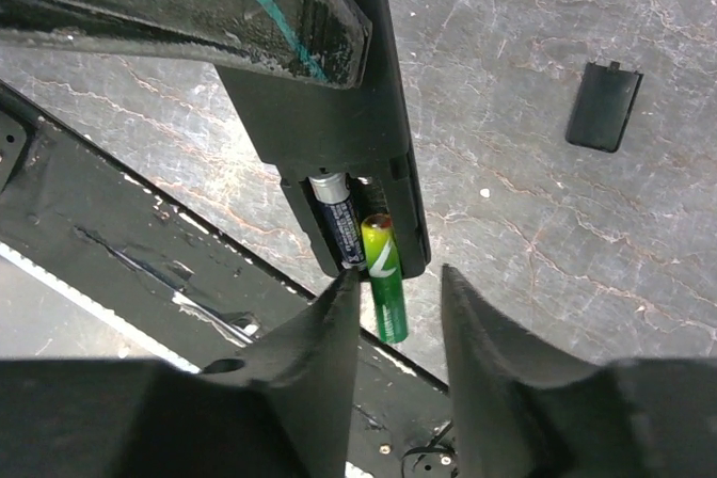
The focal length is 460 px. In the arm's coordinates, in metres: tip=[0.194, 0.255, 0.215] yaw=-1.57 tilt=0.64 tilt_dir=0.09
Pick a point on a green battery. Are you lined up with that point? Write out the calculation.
Green battery: pixel (385, 286)
Going straight down, the gripper lands at: (399, 276)
Offset right in the picture ≈ -0.004 m
Offset up in the picture ≈ -0.001 m
Picture right, in the arm's axes = (cos(yaw), sin(yaw)) = (cos(-1.57), sin(-1.57)) = (0.001, -1.000)
Picture up, in the arm's axes = (-sin(yaw), cos(yaw)) = (1.000, 0.001)
Move = offset right × picture right + offset up × picture up = -0.004 × (0.001, -1.000) + (-0.001) × (1.000, 0.001) = (-0.001, 0.004) m
Target = tip + move = (0.194, 0.255) + (-0.001, 0.004) = (0.193, 0.259) m
Distance to move = √((-0.001)² + 0.004²) = 0.004 m
Lined up (within 0.02 m)? 0.004 < 0.02, so yes
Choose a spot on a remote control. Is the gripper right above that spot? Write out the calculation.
Remote control: pixel (317, 126)
Going straight down, the gripper lands at: (399, 276)
Offset right in the picture ≈ -0.016 m
Offset up in the picture ≈ 0.049 m
Picture right, in the arm's axes = (cos(yaw), sin(yaw)) = (cos(-1.57), sin(-1.57)) = (0.001, -1.000)
Picture up, in the arm's axes = (-sin(yaw), cos(yaw)) = (1.000, 0.001)
Move = offset right × picture right + offset up × picture up = -0.016 × (0.001, -1.000) + 0.049 × (1.000, 0.001) = (0.049, 0.016) m
Target = tip + move = (0.194, 0.255) + (0.049, 0.016) = (0.243, 0.271) m
Distance to move = √(0.049² + 0.016²) = 0.052 m
Lined up (within 0.02 m)? 0.052 ≥ 0.02, so no
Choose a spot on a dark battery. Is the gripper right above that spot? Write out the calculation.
Dark battery: pixel (336, 227)
Going straight down, the gripper lands at: (399, 276)
Offset right in the picture ≈ -0.017 m
Offset up in the picture ≈ 0.019 m
Picture right, in the arm's axes = (cos(yaw), sin(yaw)) = (cos(-1.57), sin(-1.57)) = (0.001, -1.000)
Picture up, in the arm's axes = (-sin(yaw), cos(yaw)) = (1.000, 0.001)
Move = offset right × picture right + offset up × picture up = -0.017 × (0.001, -1.000) + 0.019 × (1.000, 0.001) = (0.019, 0.017) m
Target = tip + move = (0.194, 0.255) + (0.019, 0.017) = (0.213, 0.272) m
Distance to move = √(0.019² + 0.017²) = 0.025 m
Lined up (within 0.02 m)? 0.025 ≥ 0.02, so no
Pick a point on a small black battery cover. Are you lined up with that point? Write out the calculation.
Small black battery cover: pixel (604, 105)
Going straight down, the gripper lands at: (399, 276)
Offset right in the picture ≈ 0.129 m
Offset up in the picture ≈ 0.054 m
Picture right, in the arm's axes = (cos(yaw), sin(yaw)) = (cos(-1.57), sin(-1.57)) = (0.001, -1.000)
Picture up, in the arm's axes = (-sin(yaw), cos(yaw)) = (1.000, 0.001)
Move = offset right × picture right + offset up × picture up = 0.129 × (0.001, -1.000) + 0.054 × (1.000, 0.001) = (0.054, -0.129) m
Target = tip + move = (0.194, 0.255) + (0.054, -0.129) = (0.248, 0.126) m
Distance to move = √(0.054² + (-0.129)²) = 0.140 m
Lined up (within 0.02 m)? 0.140 ≥ 0.02, so no
